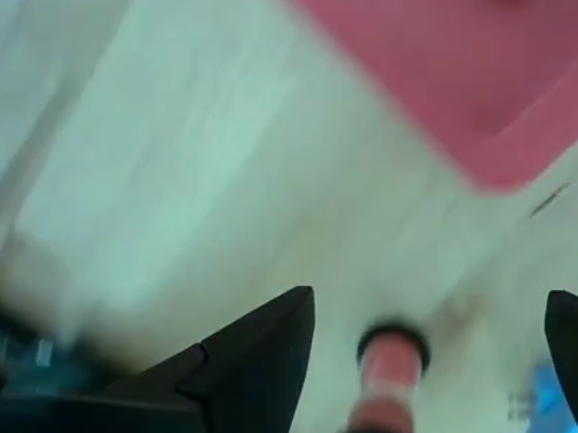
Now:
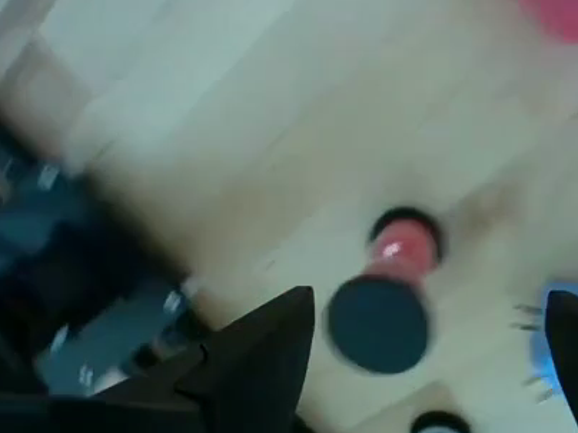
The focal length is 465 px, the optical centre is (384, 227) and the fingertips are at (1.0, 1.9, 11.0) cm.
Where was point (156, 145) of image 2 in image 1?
[143, 299]
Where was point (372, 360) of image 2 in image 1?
out of view
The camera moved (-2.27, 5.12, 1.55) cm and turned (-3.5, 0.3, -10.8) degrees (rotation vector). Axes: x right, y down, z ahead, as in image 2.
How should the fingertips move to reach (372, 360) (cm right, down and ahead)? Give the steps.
Same point in image 1: out of view, so can't triangulate
Estimated depth ≈ 19.3 cm
Right of the camera = (x - centre x) × depth / focal length = (372 - 384) × 19.3 / 465 = -0.5 cm
Down from the camera = (y - centre y) × depth / focal length = (360 - 227) × 19.3 / 465 = 5.5 cm
Offset = (right, down, depth) - fingertips = (-0.5, 5.5, 19.3) - (1.0, 1.9, 11.0) = (-1.5, 3.6, 8.3) cm
Would the fingertips close on that exact spot? no
